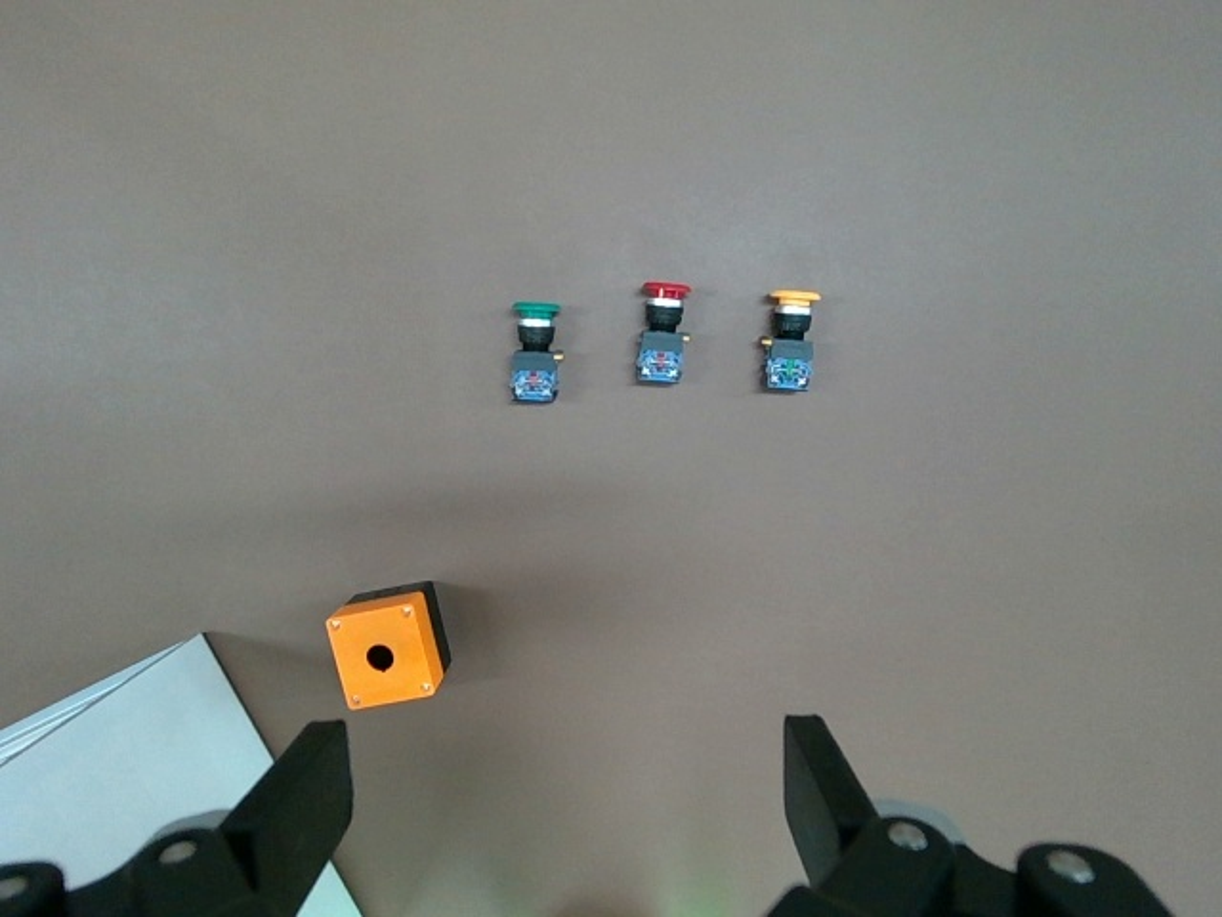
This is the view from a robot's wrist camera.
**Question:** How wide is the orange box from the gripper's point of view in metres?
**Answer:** 0.086m.

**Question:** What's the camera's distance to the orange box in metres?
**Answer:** 0.581m.

